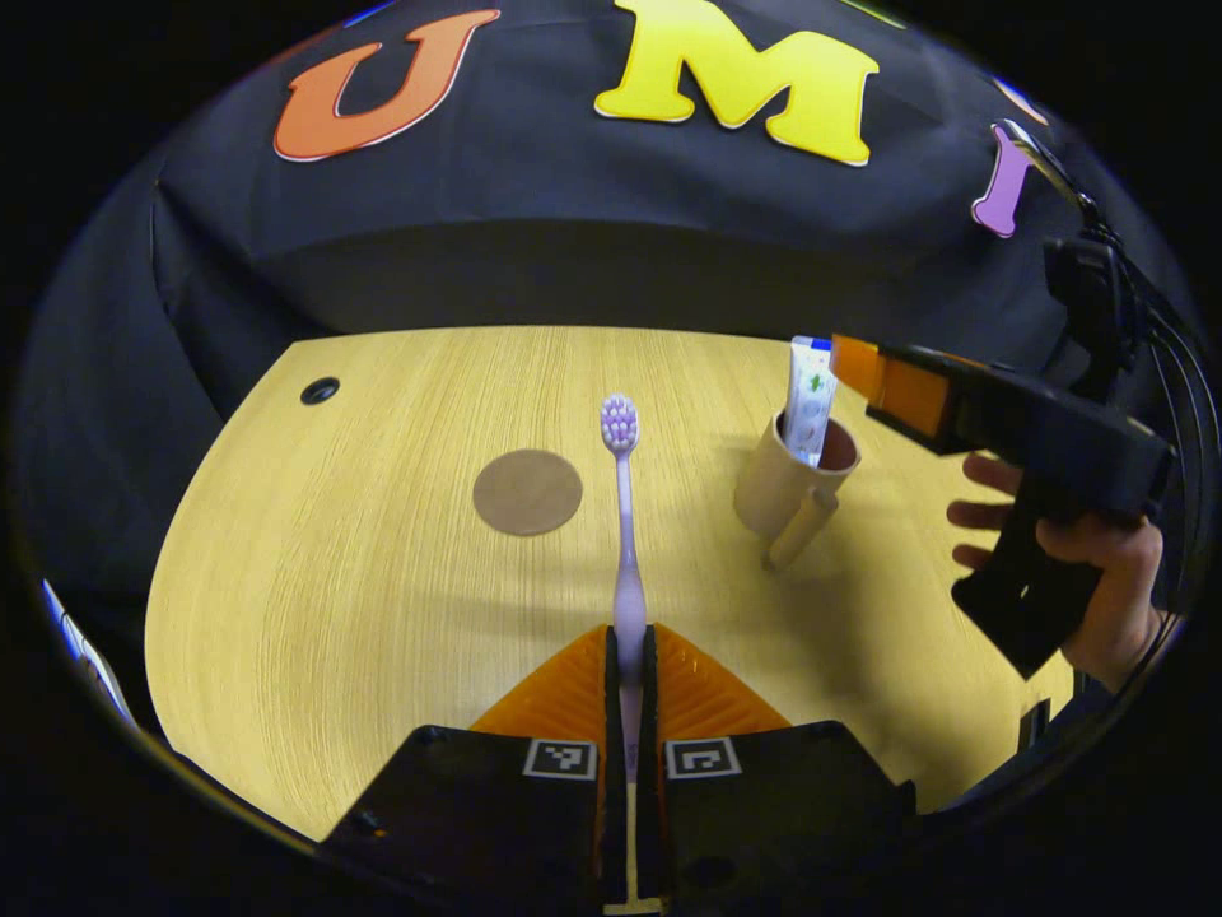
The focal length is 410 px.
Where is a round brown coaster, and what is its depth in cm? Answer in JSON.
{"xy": [527, 485], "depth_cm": 33.8}
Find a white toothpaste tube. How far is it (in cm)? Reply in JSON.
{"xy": [810, 399], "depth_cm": 25.8}
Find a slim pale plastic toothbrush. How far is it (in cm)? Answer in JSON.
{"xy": [618, 418], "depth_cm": 15.5}
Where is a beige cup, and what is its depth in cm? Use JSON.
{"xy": [787, 504], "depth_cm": 29.2}
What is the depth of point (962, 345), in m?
0.59
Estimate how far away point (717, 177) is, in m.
0.36
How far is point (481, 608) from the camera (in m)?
0.26
